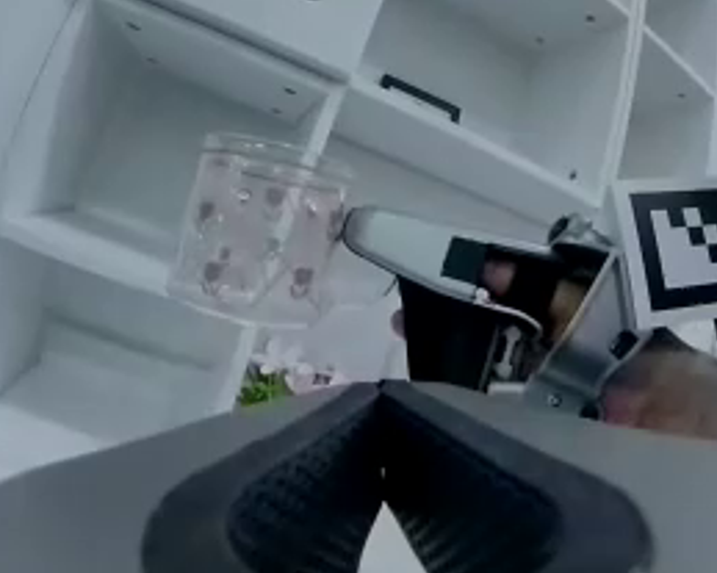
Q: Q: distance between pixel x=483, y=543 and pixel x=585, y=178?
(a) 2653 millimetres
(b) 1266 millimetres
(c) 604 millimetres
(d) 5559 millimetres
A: (c)
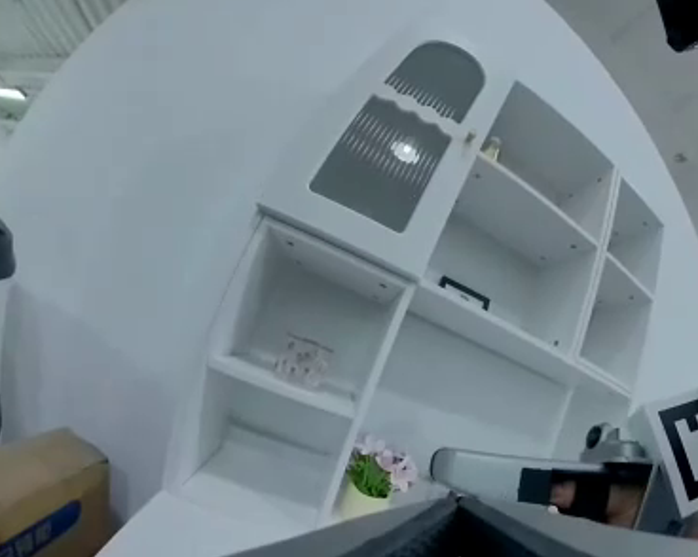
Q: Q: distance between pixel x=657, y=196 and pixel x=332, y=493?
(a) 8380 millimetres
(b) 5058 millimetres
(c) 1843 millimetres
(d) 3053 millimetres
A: (c)
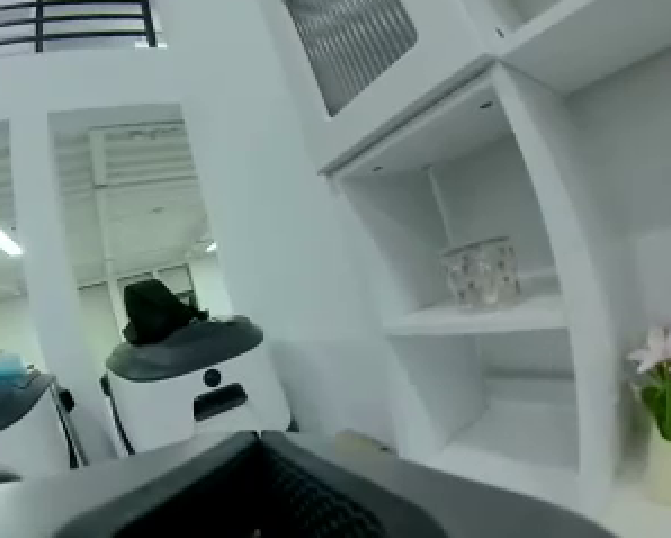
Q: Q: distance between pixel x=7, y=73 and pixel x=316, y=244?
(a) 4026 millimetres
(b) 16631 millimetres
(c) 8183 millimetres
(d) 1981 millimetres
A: (d)
